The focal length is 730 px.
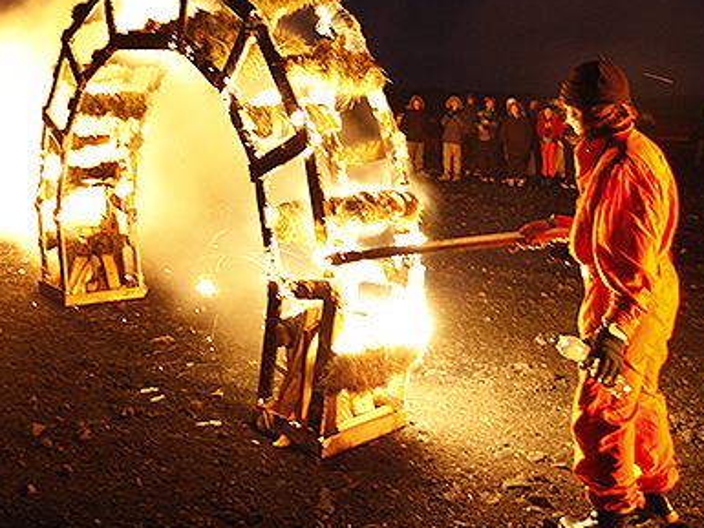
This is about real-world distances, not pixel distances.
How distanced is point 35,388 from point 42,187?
3.04 m

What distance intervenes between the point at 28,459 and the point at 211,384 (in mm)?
1718

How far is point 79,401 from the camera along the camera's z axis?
6171 millimetres

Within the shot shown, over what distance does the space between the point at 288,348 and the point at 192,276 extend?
4.81 m

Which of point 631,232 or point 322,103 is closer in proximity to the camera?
point 631,232

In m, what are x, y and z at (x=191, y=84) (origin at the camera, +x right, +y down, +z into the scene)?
(-2.76, -3.09, 12.82)

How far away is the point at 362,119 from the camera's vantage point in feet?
75.7

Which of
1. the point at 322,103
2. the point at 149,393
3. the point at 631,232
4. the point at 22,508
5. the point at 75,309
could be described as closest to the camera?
the point at 631,232

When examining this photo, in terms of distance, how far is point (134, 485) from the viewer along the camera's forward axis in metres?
4.92

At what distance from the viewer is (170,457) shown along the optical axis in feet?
17.4

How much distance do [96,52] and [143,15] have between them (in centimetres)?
60

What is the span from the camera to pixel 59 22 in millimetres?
11039

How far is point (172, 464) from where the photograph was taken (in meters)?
5.20

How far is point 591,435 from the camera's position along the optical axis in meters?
3.90

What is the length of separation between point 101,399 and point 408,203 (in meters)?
3.00

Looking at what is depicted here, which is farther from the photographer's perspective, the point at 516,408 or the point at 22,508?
the point at 516,408

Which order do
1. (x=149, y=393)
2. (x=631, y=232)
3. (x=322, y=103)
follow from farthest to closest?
(x=149, y=393)
(x=322, y=103)
(x=631, y=232)

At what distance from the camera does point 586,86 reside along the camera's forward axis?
12.8ft

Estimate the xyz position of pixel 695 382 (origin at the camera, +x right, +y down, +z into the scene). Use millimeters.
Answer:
(3135, 1085, 6518)

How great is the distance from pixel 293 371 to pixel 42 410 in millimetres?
2070

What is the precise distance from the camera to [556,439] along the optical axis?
219 inches

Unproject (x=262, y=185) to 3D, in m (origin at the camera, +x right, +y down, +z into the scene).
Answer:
(-0.64, -0.57, 5.35)
